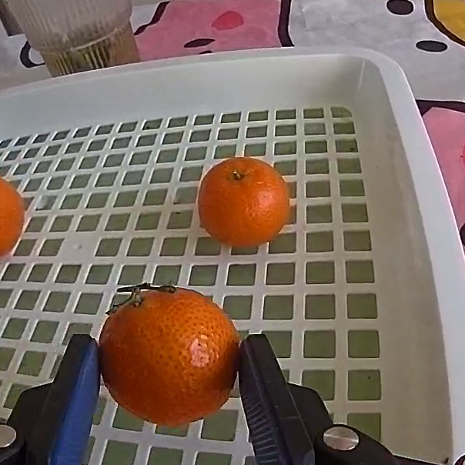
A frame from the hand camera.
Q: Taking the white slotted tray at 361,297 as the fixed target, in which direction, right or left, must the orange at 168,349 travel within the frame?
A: right
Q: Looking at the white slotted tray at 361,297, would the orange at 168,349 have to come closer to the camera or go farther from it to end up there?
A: farther
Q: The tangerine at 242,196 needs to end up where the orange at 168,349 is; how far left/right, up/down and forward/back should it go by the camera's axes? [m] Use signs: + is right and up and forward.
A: -0.028, -0.041, -0.067
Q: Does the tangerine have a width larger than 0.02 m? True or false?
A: true
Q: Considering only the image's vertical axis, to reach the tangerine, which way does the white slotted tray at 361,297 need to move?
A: up
